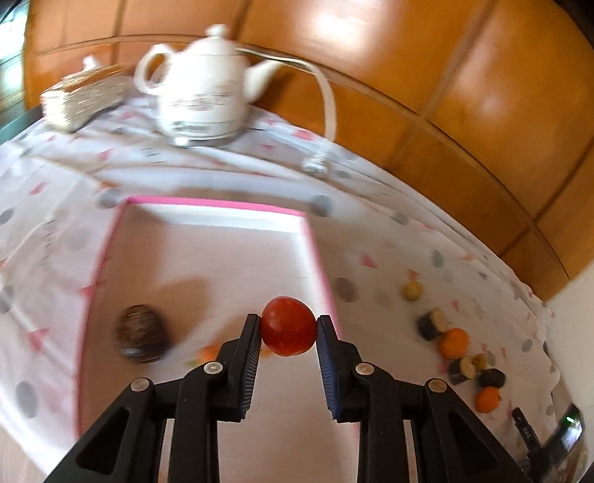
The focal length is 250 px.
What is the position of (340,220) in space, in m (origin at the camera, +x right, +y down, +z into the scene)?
(0.056, -0.027, 0.314)

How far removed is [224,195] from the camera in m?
0.272

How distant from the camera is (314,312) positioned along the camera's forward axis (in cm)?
20.8

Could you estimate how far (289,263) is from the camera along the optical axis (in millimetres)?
240

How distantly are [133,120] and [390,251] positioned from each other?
1.602ft

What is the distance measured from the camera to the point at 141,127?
0.326 meters

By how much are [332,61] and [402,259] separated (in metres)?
0.349

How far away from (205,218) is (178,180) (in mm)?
76

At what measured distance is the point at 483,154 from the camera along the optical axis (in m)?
0.349

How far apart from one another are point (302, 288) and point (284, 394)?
9.9 centimetres

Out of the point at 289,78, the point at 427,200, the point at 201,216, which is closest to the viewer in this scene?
the point at 201,216

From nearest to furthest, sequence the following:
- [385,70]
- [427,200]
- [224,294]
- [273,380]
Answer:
[273,380] < [224,294] < [385,70] < [427,200]

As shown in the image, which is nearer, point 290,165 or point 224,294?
point 224,294

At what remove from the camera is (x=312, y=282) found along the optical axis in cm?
21.8

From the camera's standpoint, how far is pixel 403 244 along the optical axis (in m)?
0.342

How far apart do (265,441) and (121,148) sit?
0.390 metres

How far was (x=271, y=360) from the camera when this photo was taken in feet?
0.562

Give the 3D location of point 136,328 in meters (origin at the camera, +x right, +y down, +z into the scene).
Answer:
(-0.106, 0.056, 0.129)

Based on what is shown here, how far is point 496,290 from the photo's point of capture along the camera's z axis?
362 mm

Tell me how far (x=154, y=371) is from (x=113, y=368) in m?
0.033

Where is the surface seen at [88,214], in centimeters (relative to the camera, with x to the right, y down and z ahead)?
(-22.6, -3.4, 19.3)

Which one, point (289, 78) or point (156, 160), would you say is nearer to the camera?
point (156, 160)

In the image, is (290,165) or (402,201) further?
(402,201)
